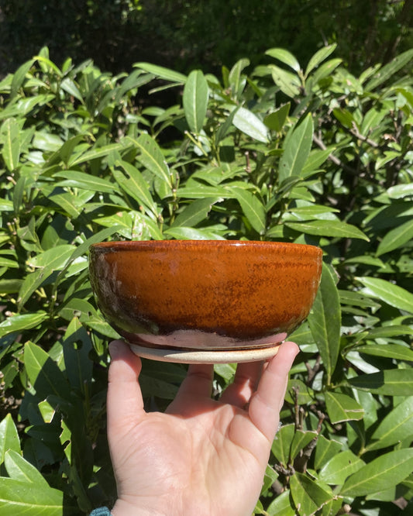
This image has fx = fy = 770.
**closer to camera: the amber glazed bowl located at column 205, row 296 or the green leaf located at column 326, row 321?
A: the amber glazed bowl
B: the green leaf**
A

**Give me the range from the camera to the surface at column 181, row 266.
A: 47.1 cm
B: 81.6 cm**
A

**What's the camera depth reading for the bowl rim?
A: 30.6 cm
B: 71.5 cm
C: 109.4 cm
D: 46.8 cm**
D

